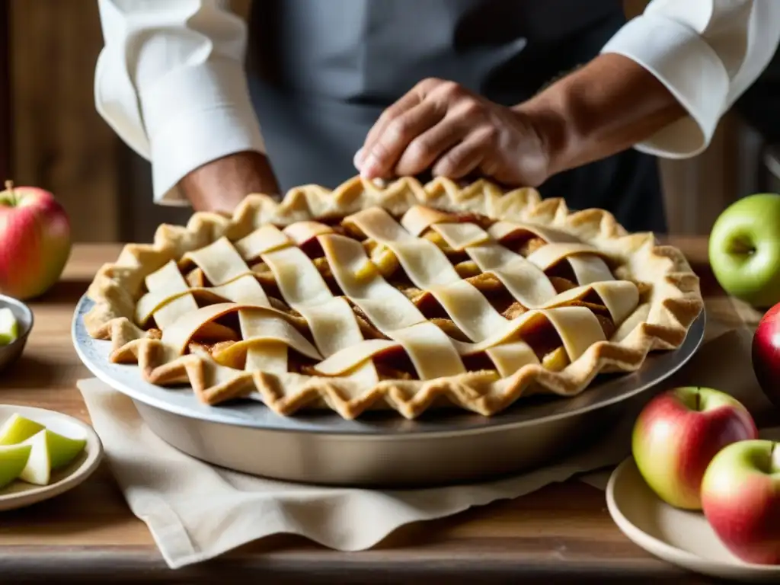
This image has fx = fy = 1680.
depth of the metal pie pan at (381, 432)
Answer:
Approximately 75.8cm.
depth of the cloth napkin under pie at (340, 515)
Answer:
Approximately 77.5cm.
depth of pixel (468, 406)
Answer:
Approximately 76.9cm.
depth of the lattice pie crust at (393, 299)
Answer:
Approximately 90.8cm.
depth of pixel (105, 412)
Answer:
Approximately 87.5cm.
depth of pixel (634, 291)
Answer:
Approximately 92.0cm.
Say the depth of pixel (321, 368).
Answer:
Roughly 82.7cm.
